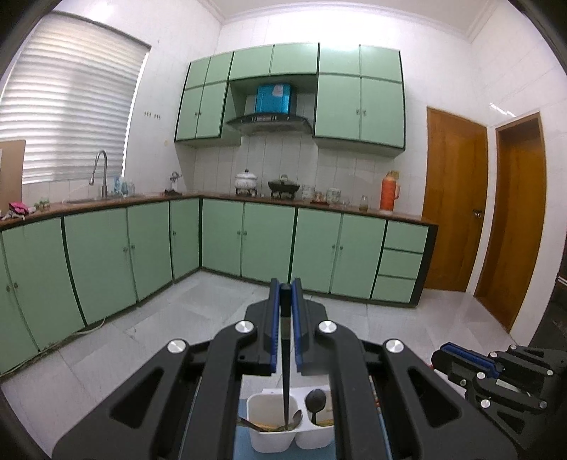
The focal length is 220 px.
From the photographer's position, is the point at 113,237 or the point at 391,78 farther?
the point at 391,78

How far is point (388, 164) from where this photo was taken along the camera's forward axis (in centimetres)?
197.7

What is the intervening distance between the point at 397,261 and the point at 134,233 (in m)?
1.999

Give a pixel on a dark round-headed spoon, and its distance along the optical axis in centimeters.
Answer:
[315,402], 25.4 centimeters

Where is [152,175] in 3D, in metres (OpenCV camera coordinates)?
(-1.360, -0.585, 1.897)

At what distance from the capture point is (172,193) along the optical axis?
5.733 ft

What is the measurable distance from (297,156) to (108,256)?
196.4cm

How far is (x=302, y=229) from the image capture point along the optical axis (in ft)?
5.837

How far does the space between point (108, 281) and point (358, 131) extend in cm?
216.3

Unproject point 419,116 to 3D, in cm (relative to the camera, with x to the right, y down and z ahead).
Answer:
(144.6, -123.8, 175.9)

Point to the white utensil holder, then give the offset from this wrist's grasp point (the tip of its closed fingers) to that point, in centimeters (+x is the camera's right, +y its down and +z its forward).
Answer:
(260, 407), offset (-3.5, 22.2, 11.0)

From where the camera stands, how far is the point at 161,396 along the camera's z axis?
0.042 meters

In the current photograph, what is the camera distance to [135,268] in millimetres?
1268

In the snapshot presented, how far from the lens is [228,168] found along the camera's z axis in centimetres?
245.1

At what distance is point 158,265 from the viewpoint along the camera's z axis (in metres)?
1.518

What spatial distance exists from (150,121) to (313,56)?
5.605ft

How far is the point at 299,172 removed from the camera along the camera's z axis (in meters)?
2.240

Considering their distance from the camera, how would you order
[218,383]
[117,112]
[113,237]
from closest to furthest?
1. [218,383]
2. [113,237]
3. [117,112]

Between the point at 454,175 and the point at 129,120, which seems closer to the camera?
the point at 129,120
